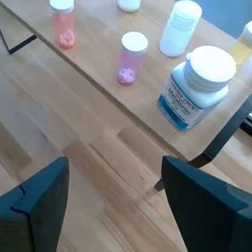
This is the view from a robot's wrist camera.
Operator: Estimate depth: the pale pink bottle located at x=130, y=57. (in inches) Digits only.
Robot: 9.2
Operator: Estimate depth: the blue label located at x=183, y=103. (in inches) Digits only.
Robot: 9.0
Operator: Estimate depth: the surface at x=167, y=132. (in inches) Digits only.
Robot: 10.2
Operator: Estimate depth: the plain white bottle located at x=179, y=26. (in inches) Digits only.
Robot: 10.6
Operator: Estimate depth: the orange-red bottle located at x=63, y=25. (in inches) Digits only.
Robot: 10.3
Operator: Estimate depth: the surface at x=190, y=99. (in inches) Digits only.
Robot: 8.5
